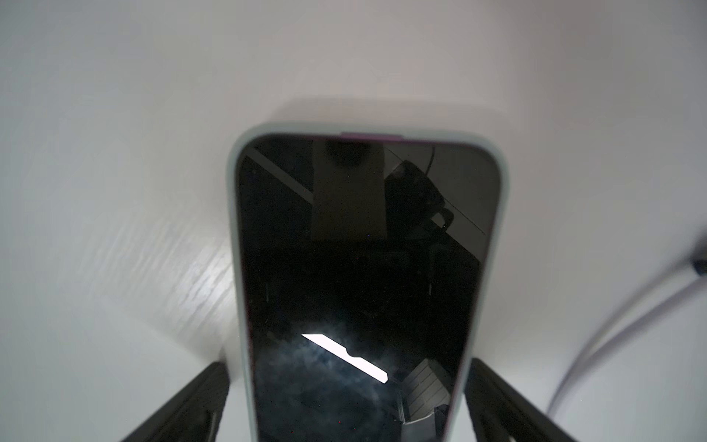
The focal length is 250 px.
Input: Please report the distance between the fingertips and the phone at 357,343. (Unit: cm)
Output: 1.2cm
